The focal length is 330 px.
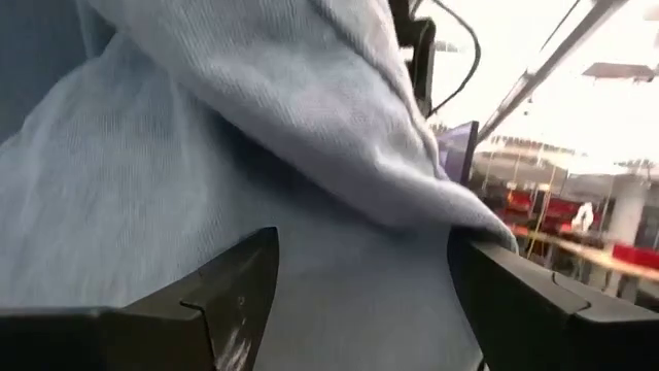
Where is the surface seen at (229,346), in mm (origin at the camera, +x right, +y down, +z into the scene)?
(-22, 33, 68)

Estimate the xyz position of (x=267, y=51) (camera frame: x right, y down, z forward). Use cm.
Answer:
(-1.8, -3.8, 9.2)

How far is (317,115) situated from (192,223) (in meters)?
0.051

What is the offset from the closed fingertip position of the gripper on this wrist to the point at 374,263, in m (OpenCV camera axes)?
(0.003, 0.006, -0.001)

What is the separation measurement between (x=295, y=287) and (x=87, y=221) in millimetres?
71

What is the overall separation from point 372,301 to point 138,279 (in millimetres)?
72

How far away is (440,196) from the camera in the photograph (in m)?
0.093

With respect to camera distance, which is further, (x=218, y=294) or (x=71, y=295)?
(x=71, y=295)

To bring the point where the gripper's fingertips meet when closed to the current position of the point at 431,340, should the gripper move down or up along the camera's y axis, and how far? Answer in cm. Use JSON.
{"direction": "down", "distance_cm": 3.1}

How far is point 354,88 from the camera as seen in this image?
9.1 centimetres

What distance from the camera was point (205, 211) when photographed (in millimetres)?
101

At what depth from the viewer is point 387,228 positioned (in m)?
0.107

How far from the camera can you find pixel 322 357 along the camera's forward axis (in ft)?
0.353

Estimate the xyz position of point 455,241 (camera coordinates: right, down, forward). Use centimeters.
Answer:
(3.7, 1.6, 9.9)

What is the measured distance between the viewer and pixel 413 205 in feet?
0.312

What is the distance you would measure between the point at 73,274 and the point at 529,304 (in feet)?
0.415

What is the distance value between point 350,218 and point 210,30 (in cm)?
6.8

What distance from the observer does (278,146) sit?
92mm

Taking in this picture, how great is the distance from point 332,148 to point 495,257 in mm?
49

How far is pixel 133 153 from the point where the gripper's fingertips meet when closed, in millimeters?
84

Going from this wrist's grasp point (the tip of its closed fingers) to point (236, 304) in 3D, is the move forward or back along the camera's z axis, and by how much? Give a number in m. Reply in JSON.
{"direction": "back", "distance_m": 0.038}

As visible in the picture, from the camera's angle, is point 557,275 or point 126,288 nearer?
point 557,275

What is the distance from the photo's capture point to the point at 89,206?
4.26 inches

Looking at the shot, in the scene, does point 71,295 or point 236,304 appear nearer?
point 236,304

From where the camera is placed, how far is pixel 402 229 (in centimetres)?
10.7
